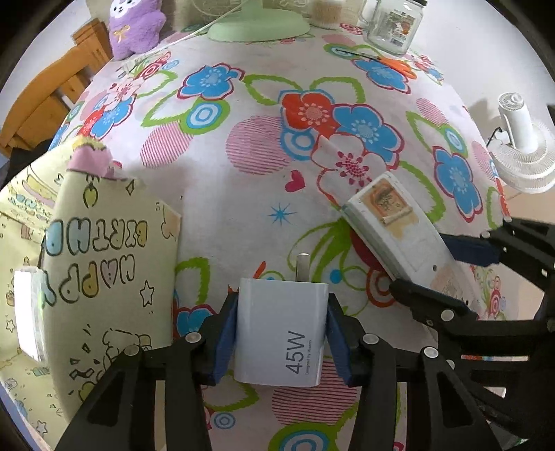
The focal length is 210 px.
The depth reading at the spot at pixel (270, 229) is 14.0 cm.
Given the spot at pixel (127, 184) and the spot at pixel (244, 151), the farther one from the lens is the spot at pixel (244, 151).
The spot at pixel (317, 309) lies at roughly 10.0 cm from the camera.
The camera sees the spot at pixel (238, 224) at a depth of 14.0 cm.
